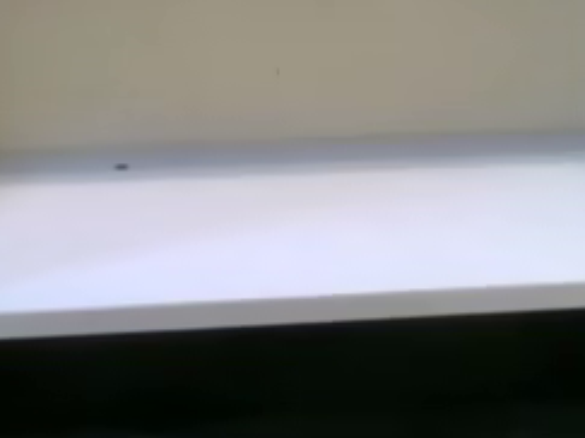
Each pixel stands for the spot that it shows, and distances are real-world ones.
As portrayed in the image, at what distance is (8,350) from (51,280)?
0.458ft

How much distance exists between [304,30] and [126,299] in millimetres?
235

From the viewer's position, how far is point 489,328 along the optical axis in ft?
1.594

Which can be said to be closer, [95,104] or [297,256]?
[297,256]

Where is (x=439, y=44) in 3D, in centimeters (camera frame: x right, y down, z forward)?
(8.5, -10.4, 50.3)

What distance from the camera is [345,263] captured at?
0.350m

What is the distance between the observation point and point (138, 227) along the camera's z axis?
371 mm

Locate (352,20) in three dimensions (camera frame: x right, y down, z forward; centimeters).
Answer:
(3.3, -11.6, 48.4)

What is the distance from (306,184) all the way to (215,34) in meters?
0.106

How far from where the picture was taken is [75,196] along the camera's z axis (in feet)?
1.331

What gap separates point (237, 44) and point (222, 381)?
19.7 centimetres

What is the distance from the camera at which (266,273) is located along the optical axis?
0.337 metres

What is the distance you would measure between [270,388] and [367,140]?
177 millimetres

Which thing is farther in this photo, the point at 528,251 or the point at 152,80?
the point at 152,80

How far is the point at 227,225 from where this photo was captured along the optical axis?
38.1cm

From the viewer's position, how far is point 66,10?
1.438 feet

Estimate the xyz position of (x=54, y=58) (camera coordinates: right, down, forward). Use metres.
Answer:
(-0.138, -0.093, 0.447)

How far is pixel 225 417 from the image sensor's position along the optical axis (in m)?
0.388

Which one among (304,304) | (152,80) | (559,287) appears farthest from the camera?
(152,80)

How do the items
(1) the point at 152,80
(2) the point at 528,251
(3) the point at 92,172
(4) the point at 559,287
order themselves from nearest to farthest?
1. (4) the point at 559,287
2. (2) the point at 528,251
3. (3) the point at 92,172
4. (1) the point at 152,80

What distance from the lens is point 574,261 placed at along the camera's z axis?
1.209ft

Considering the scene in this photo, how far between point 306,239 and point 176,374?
0.371 ft

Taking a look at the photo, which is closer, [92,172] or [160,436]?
[160,436]
